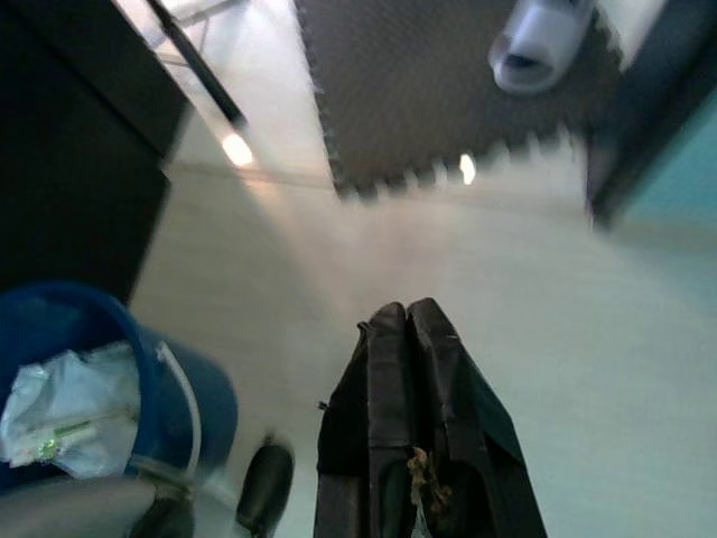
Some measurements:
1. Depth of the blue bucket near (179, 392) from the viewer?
about 51.4 centimetres
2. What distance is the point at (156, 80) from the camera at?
about 82.7 centimetres
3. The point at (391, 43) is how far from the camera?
about 90.5 centimetres
